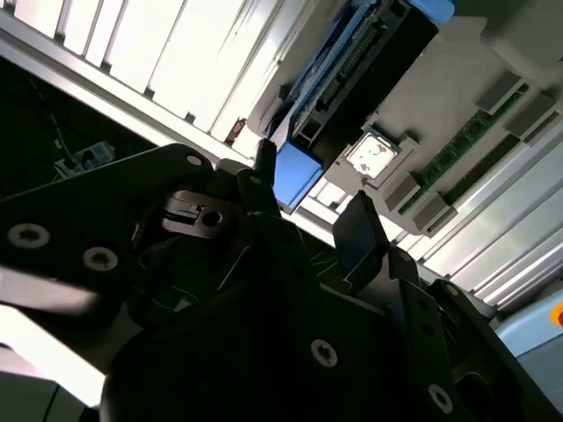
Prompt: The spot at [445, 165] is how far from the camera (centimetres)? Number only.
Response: 29.1

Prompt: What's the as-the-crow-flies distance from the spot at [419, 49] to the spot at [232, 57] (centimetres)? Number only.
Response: 18.8

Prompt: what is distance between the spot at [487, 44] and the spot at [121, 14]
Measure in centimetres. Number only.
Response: 26.0

